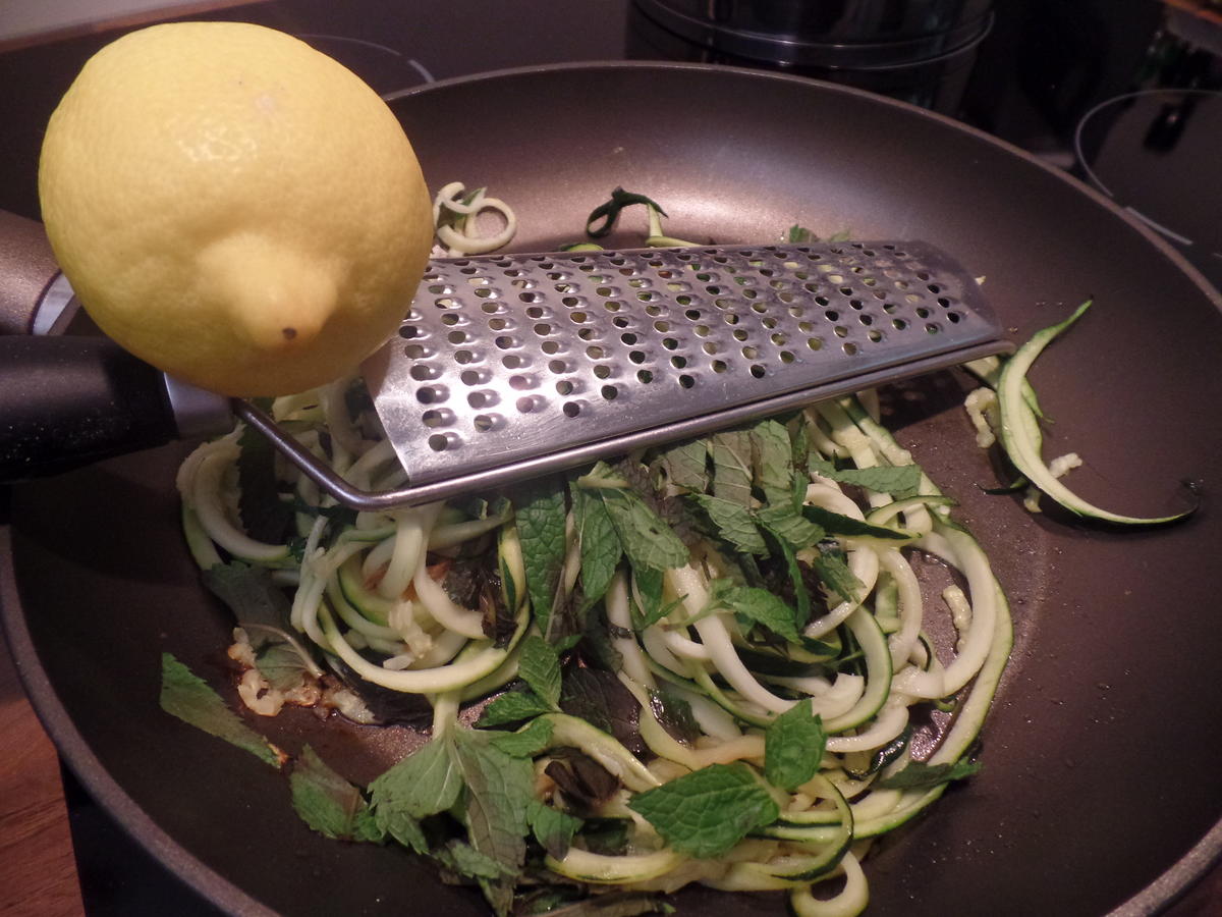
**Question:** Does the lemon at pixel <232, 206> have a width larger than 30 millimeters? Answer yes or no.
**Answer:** Yes.

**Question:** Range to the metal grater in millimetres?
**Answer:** Roughly 231 millimeters.

